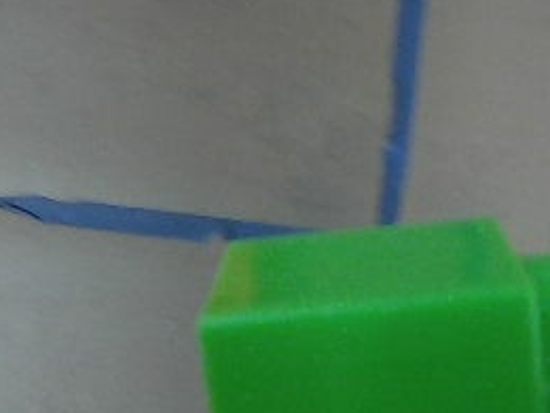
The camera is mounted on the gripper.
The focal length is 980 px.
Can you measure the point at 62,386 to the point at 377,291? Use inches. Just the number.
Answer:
11.0
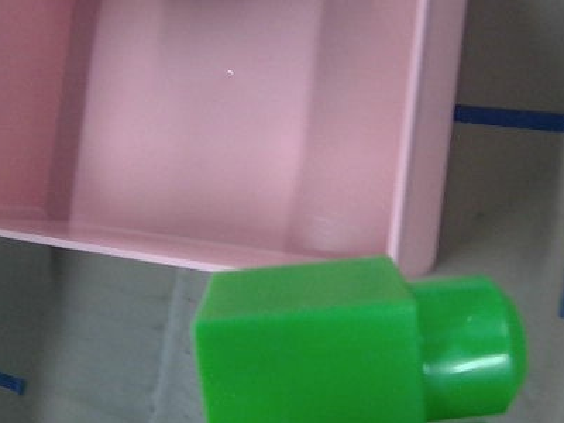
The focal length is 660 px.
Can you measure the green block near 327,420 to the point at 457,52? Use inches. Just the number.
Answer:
11.6
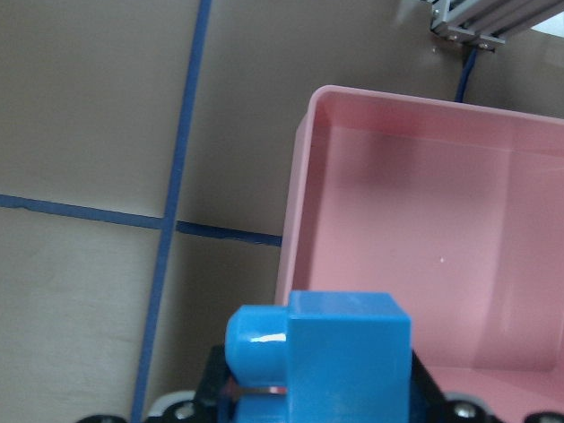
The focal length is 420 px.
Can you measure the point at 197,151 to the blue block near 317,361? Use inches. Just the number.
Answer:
10.7
